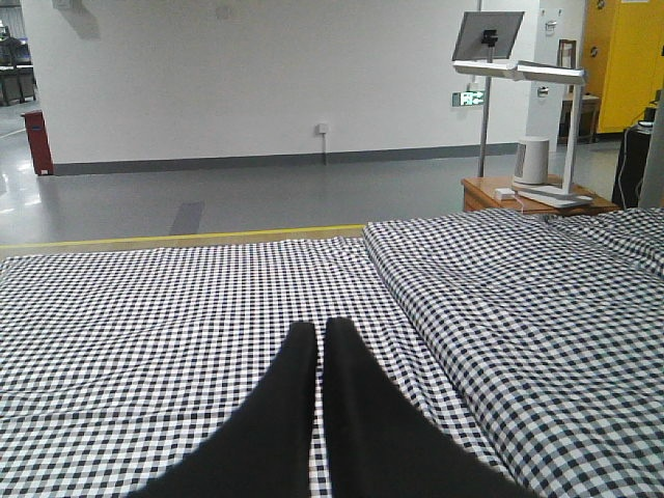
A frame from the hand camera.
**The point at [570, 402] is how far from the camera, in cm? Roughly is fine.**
70 cm

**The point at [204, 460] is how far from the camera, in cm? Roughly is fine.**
7 cm

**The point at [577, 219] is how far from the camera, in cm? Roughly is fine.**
154 cm

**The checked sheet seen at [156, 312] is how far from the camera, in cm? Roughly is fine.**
113 cm

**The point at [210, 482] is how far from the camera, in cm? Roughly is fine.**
6 cm

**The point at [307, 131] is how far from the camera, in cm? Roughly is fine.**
466 cm

